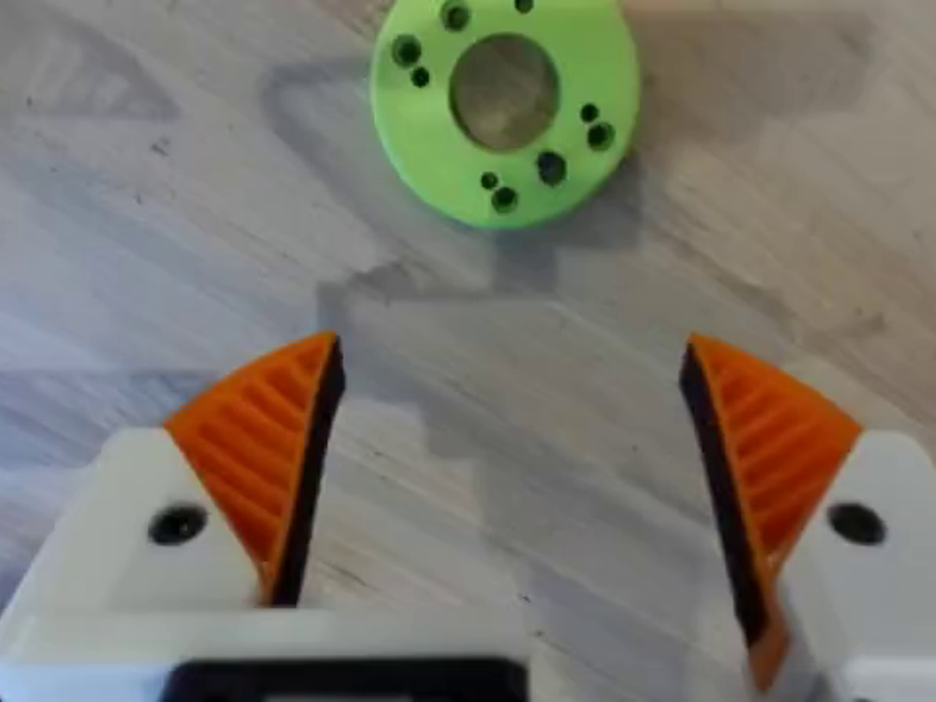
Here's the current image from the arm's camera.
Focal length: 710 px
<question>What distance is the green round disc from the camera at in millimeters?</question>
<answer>230 mm</answer>
